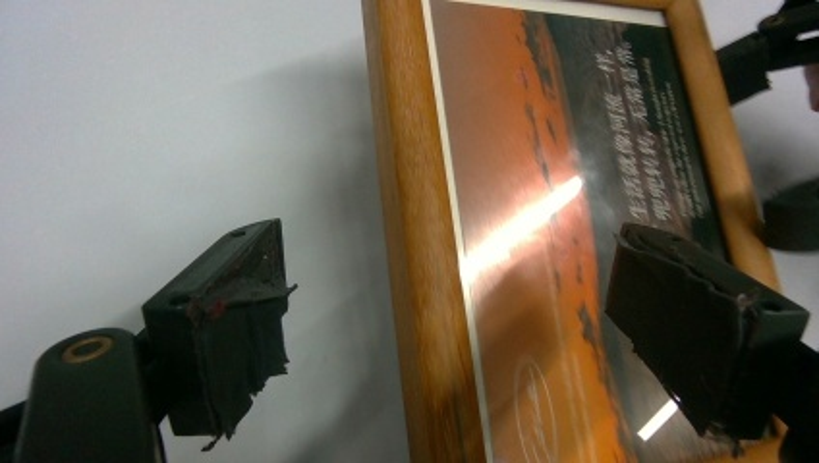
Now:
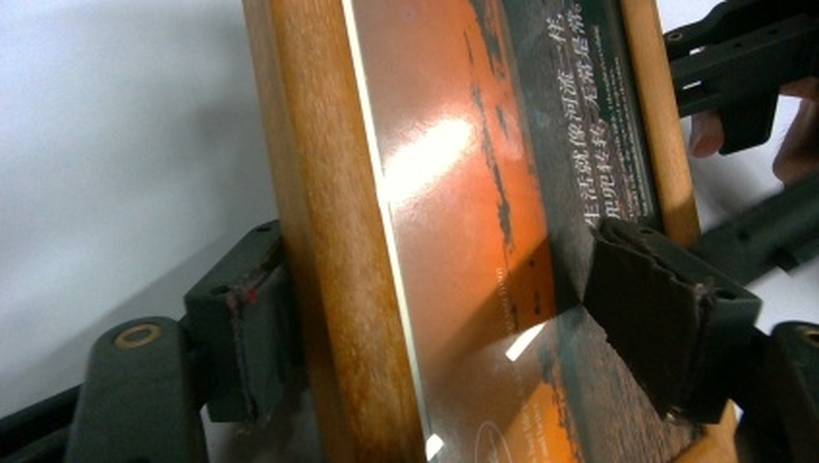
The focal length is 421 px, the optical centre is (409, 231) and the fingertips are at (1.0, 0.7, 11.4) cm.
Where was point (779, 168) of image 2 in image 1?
out of view
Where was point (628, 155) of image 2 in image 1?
[681, 163]
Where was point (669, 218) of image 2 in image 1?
[725, 218]
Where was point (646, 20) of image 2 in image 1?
[698, 50]
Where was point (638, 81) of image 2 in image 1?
[691, 102]
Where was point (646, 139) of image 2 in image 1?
[700, 151]
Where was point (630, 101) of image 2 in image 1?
[684, 119]
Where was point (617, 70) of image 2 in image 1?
[668, 93]
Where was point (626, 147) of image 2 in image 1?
[679, 156]
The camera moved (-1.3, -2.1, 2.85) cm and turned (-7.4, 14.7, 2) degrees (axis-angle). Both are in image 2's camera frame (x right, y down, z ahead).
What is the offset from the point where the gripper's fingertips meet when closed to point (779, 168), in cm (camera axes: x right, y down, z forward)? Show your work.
In image 1: out of view, so can't triangulate
Estimated depth: about 18.3 cm
Right of the camera: about 16.3 cm
Down from the camera: about -2.8 cm
Offset = (right, down, depth) - fingertips = (16.3, -2.8, 18.3) - (1.0, 0.7, 11.4) = (15.3, -3.5, 6.9) cm
Would closing now pinch that exact spot? no
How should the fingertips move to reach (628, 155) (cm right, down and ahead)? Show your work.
In image 1: (681, 163)
Lens distortion: small
Without the rotation = (681, 163) rotated by (7.4, -14.7, -2) degrees = (549, 110)
Parallax in x = 549 - 628 = -79 px
Pixels from centre = 549 - 409 = 140 px
Depth = (focal length * move right - pixels from centre * move ahead) / parallax = (421 * (-1.3) - 140 * 2.85) / (-79) = (-547.3 - 399) / (-79) = -946.3 / (-79) = 12.0 cm
Right of the camera = (x - centre x) * depth / focal length = (628 - 409) * 12.0 / 421 = 6.2 cm
Down from the camera = (y - centre y) * depth / focal length = (155 - 231) * 12.0 / 421 = -2.2 cm
Offset = (right, down, depth) - fingertips = (6.2, -2.2, 12.0) - (1.0, 0.7, 11.4) = (5.2, -2.9, 0.6) cm
Would closing now pinch that exact spot? no
